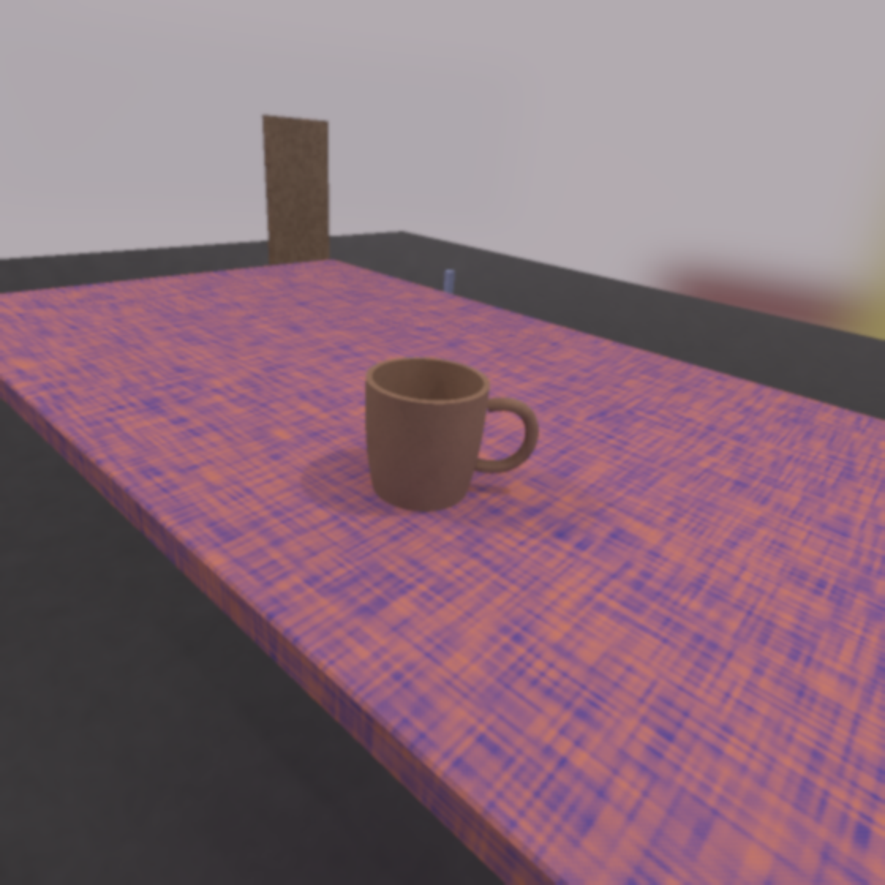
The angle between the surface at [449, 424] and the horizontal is 89 deg.
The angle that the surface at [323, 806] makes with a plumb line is 90 deg.
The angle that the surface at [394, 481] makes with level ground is 82 deg.
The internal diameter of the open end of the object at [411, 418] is 3.0 inches.
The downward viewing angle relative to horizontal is 27 deg.
